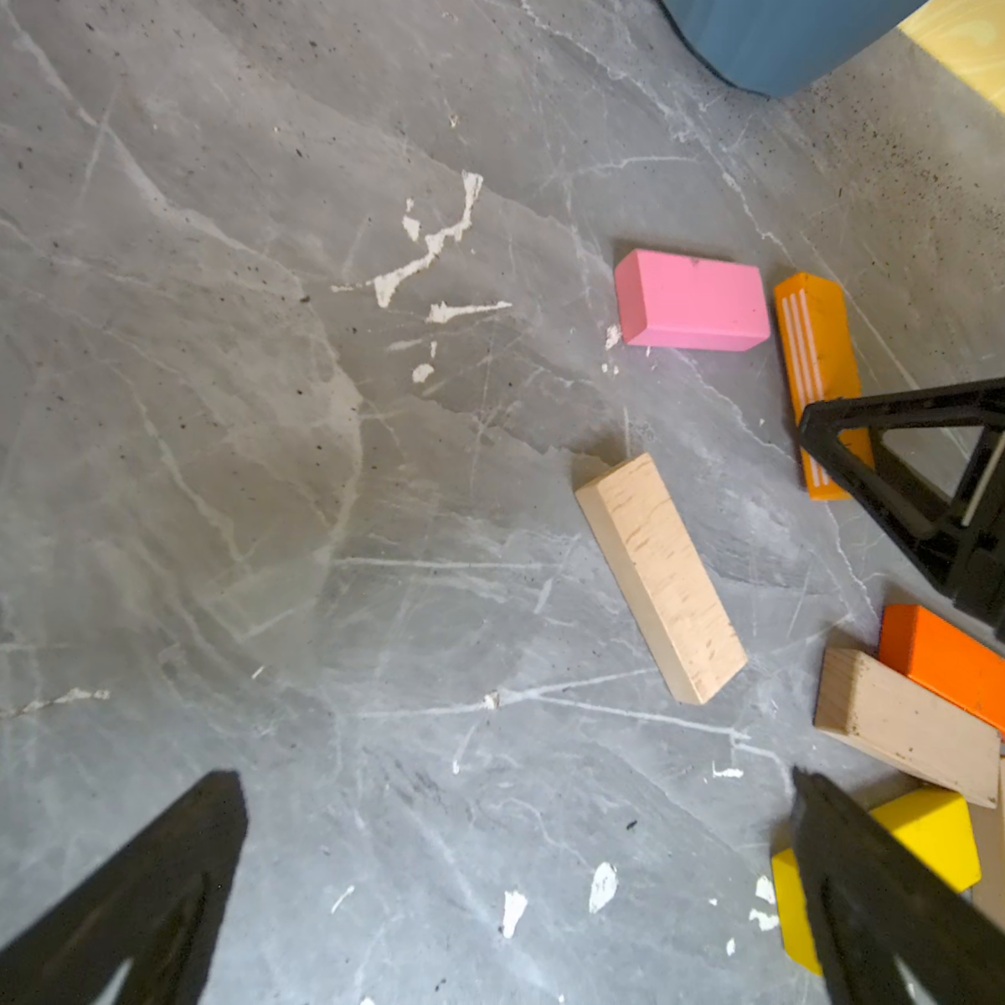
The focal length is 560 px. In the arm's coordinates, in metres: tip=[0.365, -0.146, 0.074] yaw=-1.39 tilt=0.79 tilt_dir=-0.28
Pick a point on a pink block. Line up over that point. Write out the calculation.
Pink block: at (688, 301)
Where the gripper would land: (407, 733)
Error right in the picture ≈ 0.095 m
Error up in the picture ≈ 0.134 m
Picture right, in the arm's axes = (cos(yaw), sin(yaw)) = (cos(-1.39), sin(-1.39)) = (0.180, -0.984)
Picture up, in the arm's axes = (-sin(yaw), cos(yaw)) = (0.984, 0.180)
Move = error right × picture right + error up × picture up = 0.095 × (0.180, -0.984) + 0.134 × (0.984, 0.180) = (0.149, -0.069) m
New position = tip + move = (0.365, -0.146) + (0.149, -0.069) = (0.514, -0.215) m
Length of the move = √(0.149² + (-0.069)²) = 0.164 m
Already lined up (within 0.02 m)? 0.164 ≥ 0.02, so no
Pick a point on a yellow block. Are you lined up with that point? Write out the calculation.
Yellow block: at (923, 818)
Where the gripper would land: (407, 733)
Error right in the picture ≈ 0.192 m
Error up in the picture ≈ -0.039 m
Picture right, in the arm's axes = (cos(yaw), sin(yaw)) = (cos(-1.39), sin(-1.39)) = (0.180, -0.984)
Picture up, in the arm's axes = (-sin(yaw), cos(yaw)) = (0.984, 0.180)
Move = error right × picture right + error up × picture up = 0.192 × (0.180, -0.984) + (-0.039) × (0.984, 0.180) = (-0.004, -0.196) m
New position = tip + move = (0.365, -0.146) + (-0.004, -0.196) = (0.361, -0.342) m
Length of the move = √((-0.004)² + (-0.196)²) = 0.196 m
Lined up (within 0.02 m)? 0.196 ≥ 0.02, so no
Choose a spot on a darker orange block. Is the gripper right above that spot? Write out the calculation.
Darker orange block: at (929, 651)
Where the gripper would land: (407, 733)
Error right in the picture ≈ 0.205 m
Error up in the picture ≈ 0.016 m
Picture right, in the arm's axes = (cos(yaw), sin(yaw)) = (cos(-1.39), sin(-1.39)) = (0.180, -0.984)
Picture up, in the arm's axes = (-sin(yaw), cos(yaw)) = (0.984, 0.180)
Move = error right × picture right + error up × picture up = 0.205 × (0.180, -0.984) + 0.016 × (0.984, 0.180) = (0.053, -0.199) m
New position = tip + move = (0.365, -0.146) + (0.053, -0.199) = (0.418, -0.345) m
Length of the move = √(0.053² + (-0.199)²) = 0.206 m
Lined up (within 0.02 m)? 0.206 ≥ 0.02, so no
